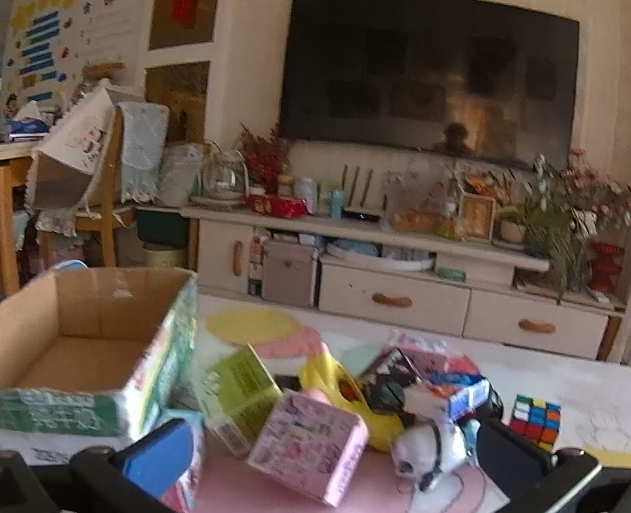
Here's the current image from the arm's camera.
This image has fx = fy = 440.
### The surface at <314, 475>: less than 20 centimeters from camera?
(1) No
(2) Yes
1

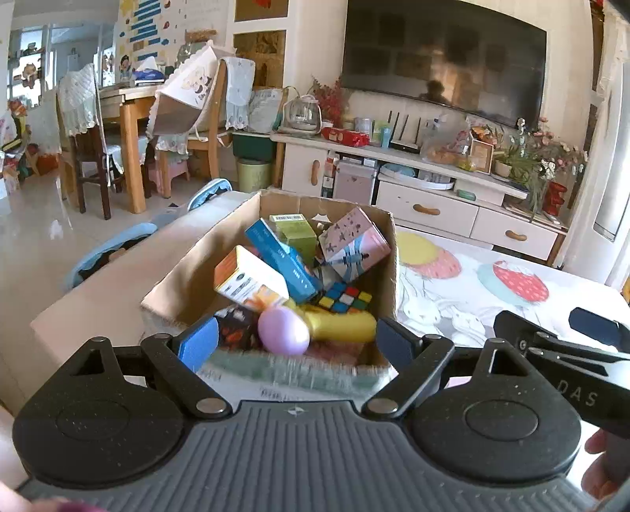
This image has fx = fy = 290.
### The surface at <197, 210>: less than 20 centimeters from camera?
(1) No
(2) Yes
1

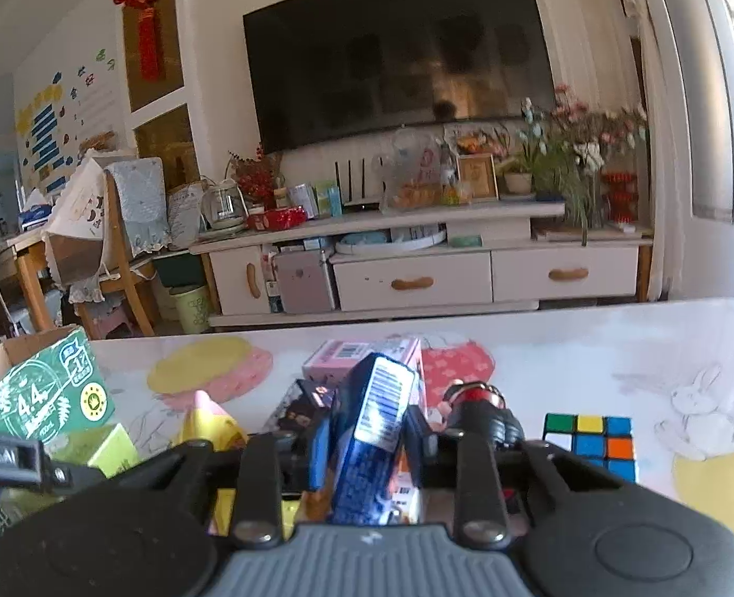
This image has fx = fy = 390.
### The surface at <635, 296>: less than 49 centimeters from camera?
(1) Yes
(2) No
2

